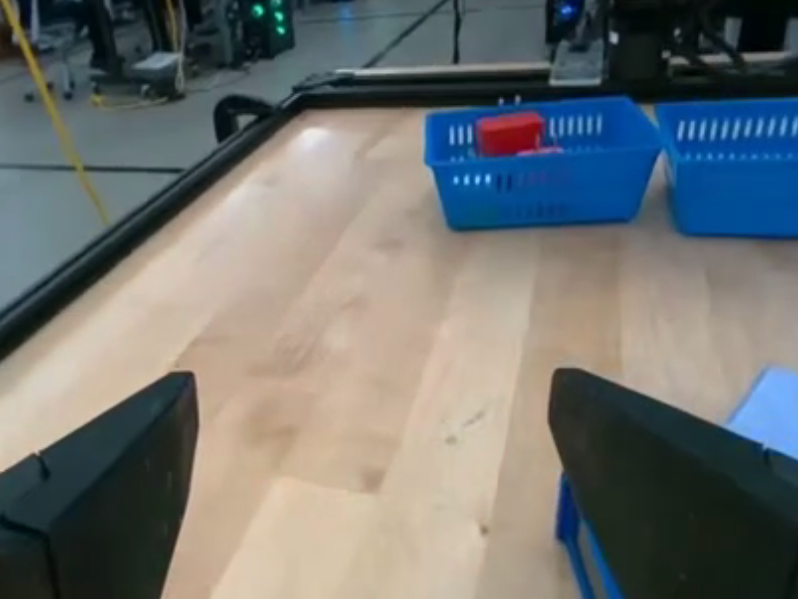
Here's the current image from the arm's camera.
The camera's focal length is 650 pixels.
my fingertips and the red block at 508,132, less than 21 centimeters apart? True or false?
false
